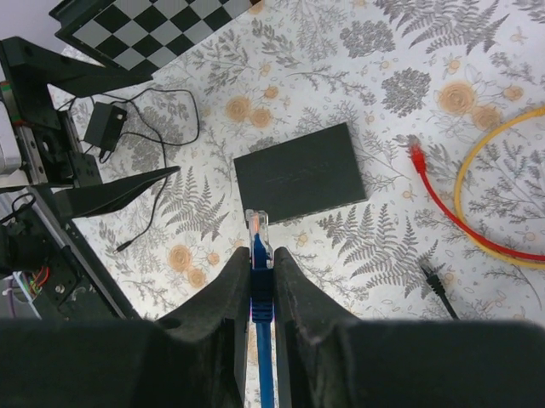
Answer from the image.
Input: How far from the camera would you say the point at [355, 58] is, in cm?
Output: Around 49.0 cm.
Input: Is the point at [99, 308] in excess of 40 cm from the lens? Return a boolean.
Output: true
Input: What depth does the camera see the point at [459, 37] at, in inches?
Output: Depth: 17.7 in.
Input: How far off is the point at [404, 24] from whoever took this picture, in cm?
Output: Looks like 47.3 cm.
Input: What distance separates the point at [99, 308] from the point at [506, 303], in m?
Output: About 0.571 m, straight-line.
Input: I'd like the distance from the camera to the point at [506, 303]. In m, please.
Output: The depth is 0.403 m.
